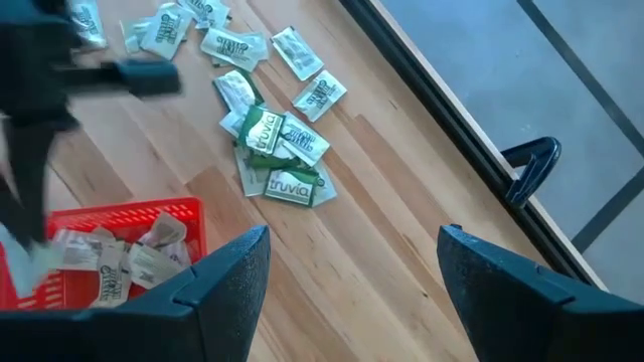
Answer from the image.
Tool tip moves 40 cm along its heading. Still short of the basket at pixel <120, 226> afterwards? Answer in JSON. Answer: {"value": false}
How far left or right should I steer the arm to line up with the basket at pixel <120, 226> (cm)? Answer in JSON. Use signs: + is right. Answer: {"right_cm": -21.1}
